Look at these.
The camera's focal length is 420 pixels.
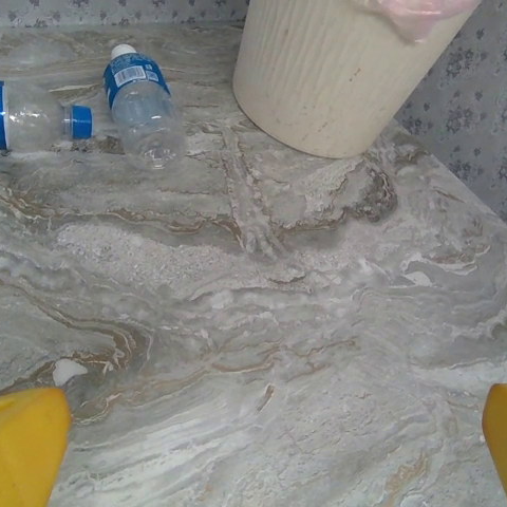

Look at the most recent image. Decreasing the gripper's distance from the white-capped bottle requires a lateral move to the left.
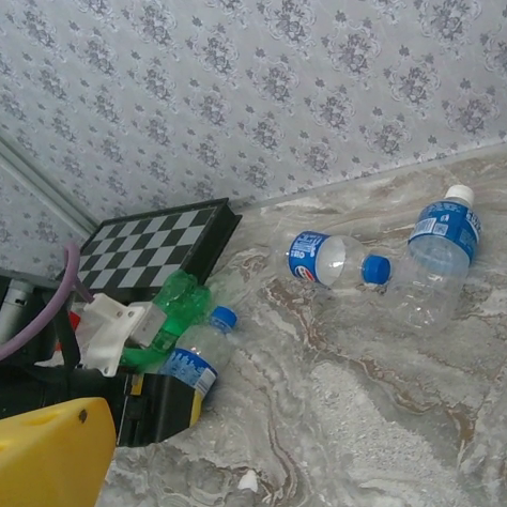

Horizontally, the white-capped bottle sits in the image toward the right.
